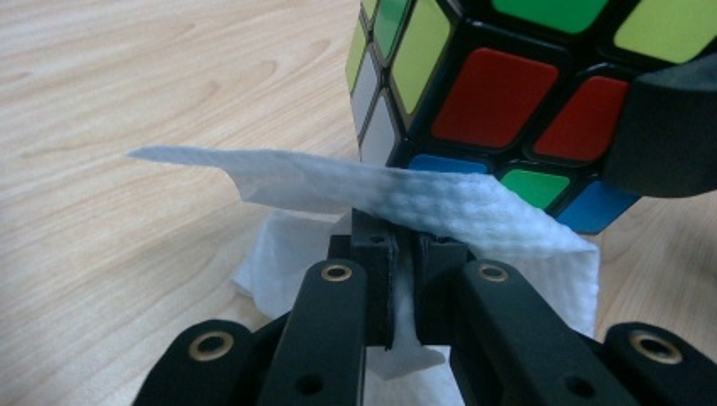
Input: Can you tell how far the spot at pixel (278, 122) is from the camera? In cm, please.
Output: Roughly 20.5 centimetres.
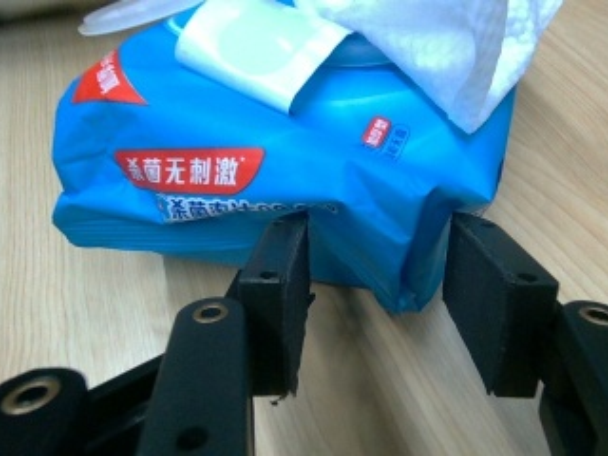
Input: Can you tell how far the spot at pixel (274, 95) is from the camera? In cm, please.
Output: Roughly 9.8 centimetres.
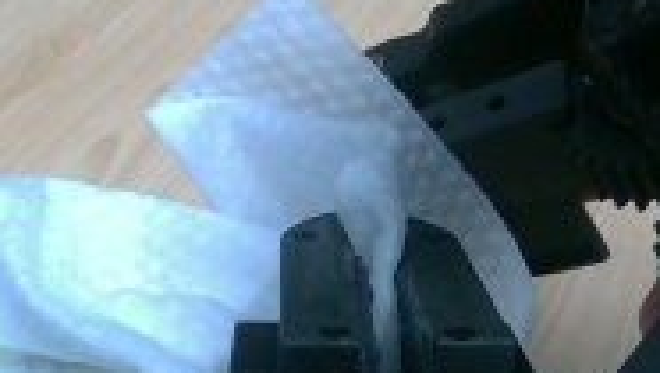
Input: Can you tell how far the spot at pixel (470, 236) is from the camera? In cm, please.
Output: Roughly 12.6 centimetres.
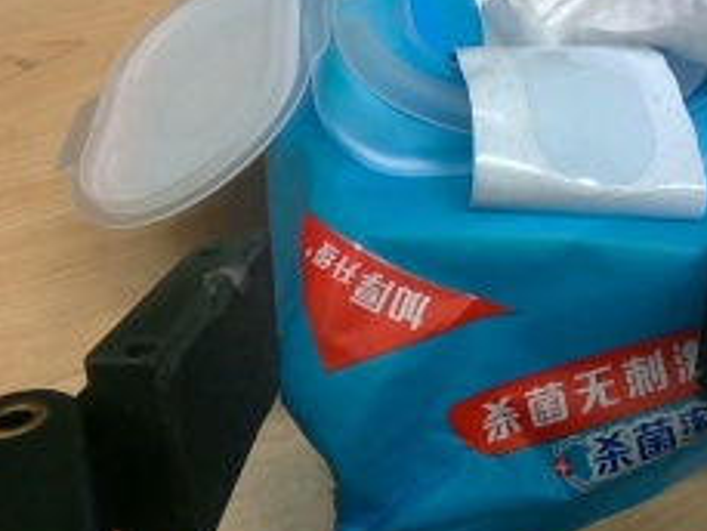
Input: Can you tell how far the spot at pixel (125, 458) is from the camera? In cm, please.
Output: Roughly 7.2 centimetres.
